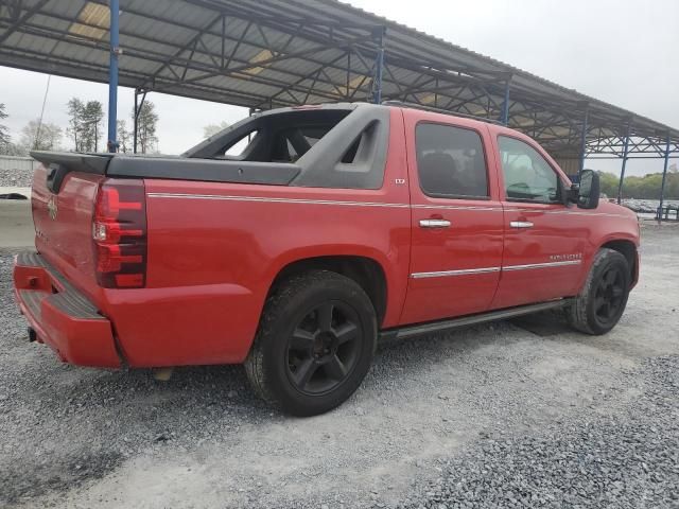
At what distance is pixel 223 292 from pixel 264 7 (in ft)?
28.4

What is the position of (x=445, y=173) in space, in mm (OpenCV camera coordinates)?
(709, -545, 3277)

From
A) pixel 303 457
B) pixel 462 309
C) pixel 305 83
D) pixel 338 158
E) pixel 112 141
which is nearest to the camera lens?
pixel 303 457

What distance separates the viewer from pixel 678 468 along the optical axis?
2.40 m

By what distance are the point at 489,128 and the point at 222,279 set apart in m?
2.42

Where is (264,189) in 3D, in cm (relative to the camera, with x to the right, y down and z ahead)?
(-37, -32, 240)

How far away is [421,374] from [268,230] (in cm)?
172

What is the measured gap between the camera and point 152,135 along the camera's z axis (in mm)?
58594

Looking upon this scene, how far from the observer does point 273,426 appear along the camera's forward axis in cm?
263

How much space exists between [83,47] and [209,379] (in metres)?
12.2

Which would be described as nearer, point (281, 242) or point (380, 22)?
point (281, 242)

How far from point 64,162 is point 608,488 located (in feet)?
10.1

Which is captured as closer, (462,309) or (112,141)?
(462,309)

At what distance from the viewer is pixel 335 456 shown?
238 cm

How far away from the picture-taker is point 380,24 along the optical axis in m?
10.1

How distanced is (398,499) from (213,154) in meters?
2.96

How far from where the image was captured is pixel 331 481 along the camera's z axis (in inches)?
85.4

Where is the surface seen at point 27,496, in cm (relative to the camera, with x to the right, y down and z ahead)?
(-125, 97, 196)

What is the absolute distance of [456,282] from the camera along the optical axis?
3.31 metres

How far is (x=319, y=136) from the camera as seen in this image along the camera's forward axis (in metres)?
3.67

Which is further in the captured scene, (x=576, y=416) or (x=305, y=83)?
(x=305, y=83)

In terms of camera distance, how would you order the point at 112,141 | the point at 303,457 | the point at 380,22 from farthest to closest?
the point at 380,22, the point at 112,141, the point at 303,457

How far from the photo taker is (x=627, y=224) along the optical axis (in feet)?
15.7
